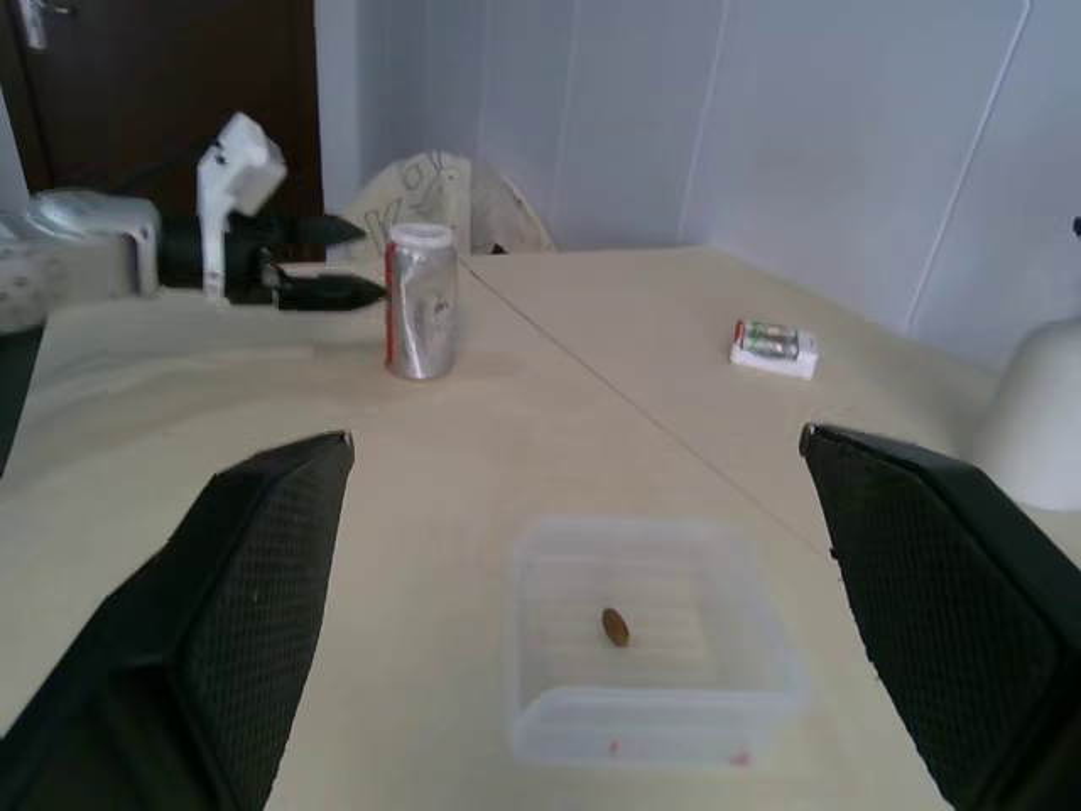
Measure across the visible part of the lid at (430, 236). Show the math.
Real size ≈ 4.3 cm
Edge pixels: (391, 236), (453, 236)
Size in pixels = 453 - 391 = 62 px
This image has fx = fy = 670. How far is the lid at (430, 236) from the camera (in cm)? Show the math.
Depth = focal length * real size / size in pixels = 670 * 4.3 / 62 = 46.5 cm
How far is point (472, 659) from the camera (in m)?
0.280
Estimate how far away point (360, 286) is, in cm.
49.0
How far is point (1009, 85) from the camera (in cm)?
60.1
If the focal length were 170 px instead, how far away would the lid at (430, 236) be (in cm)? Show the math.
Depth = focal length * real size / size in pixels = 170 * 4.3 / 62 = 11.8 cm
